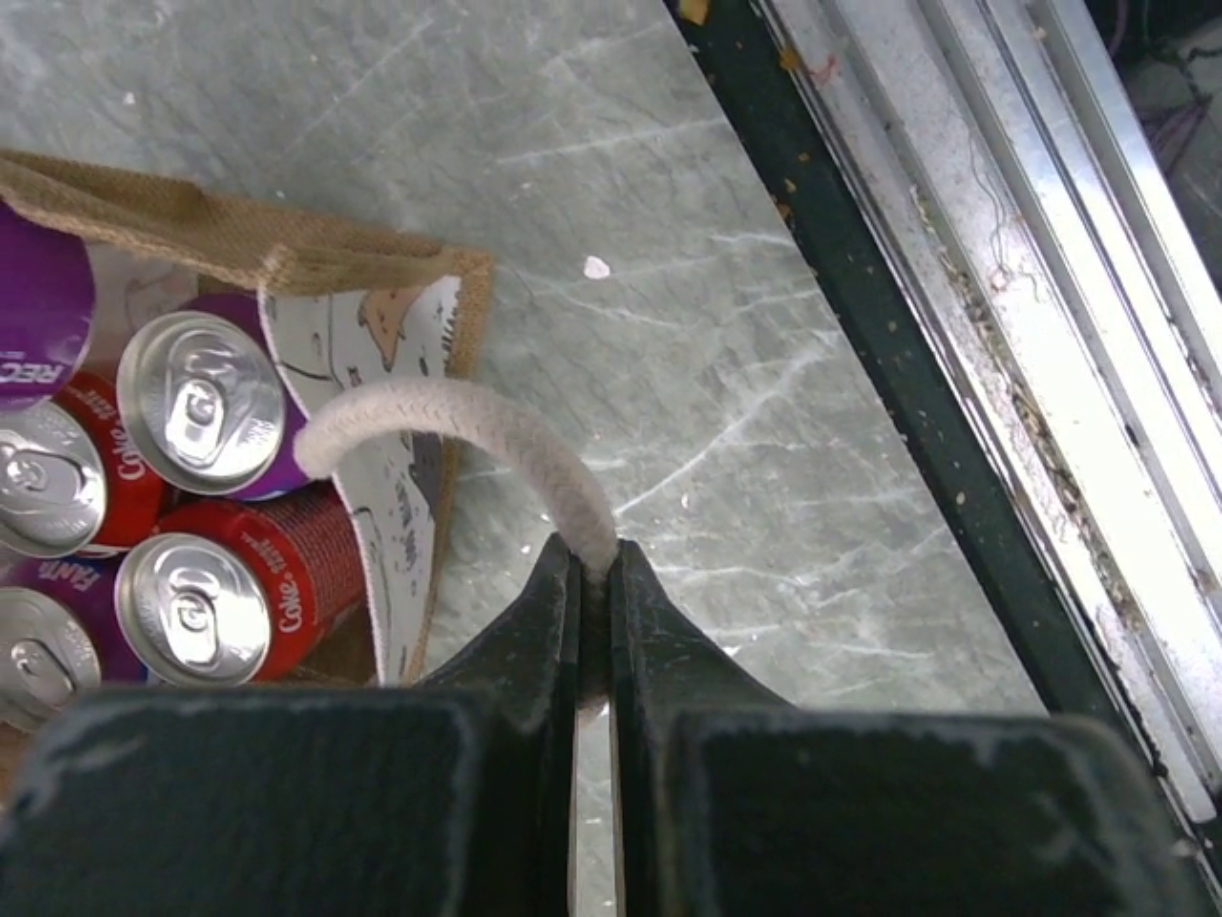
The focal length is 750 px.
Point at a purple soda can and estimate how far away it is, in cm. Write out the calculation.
Location: (210, 411)
Edges: (170, 315), (246, 498)
Apparent size = sqrt((246 - 170)**2 + (498 - 315)**2) = 198 px
Real size ~ 5.7 cm
Distance from the camera = focal length * real size / apparent size = 750 * 5.7 / 198 = 21.6 cm
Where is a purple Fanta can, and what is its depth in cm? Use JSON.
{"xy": [62, 639], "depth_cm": 24.3}
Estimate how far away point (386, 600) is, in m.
0.204
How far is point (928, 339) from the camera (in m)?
0.303
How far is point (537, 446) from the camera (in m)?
0.121
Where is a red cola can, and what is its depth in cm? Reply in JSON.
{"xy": [235, 591], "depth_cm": 22.9}
